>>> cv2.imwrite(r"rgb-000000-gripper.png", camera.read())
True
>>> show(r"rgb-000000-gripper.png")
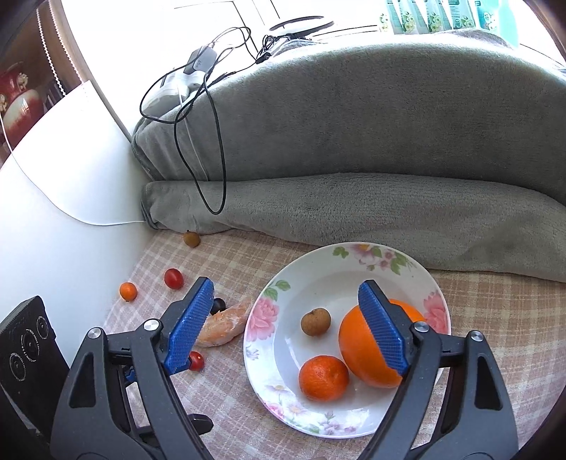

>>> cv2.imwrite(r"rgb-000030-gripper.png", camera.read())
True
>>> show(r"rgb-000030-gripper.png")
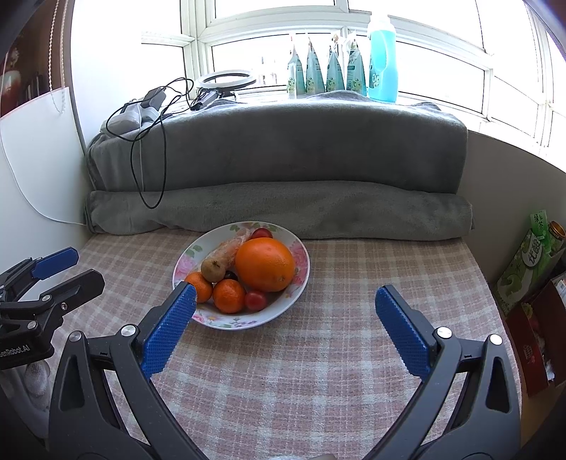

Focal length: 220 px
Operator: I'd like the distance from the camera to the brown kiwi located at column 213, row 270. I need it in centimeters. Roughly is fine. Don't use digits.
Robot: Twenty-three centimetres
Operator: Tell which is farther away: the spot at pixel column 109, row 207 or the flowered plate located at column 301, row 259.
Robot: The spot at pixel column 109, row 207
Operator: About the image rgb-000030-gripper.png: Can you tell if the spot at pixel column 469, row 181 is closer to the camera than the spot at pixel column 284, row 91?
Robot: Yes
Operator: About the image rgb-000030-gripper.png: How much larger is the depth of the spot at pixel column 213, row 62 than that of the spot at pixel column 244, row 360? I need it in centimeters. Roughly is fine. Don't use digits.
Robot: Sixty-six centimetres
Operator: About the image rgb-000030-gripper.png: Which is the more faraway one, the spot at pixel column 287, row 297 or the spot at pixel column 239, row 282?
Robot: The spot at pixel column 239, row 282
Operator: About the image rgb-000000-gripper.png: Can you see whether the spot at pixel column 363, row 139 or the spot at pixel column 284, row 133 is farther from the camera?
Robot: The spot at pixel column 284, row 133
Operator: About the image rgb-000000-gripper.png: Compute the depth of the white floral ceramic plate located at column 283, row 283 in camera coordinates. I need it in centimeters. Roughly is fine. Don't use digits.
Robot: Twenty-one centimetres
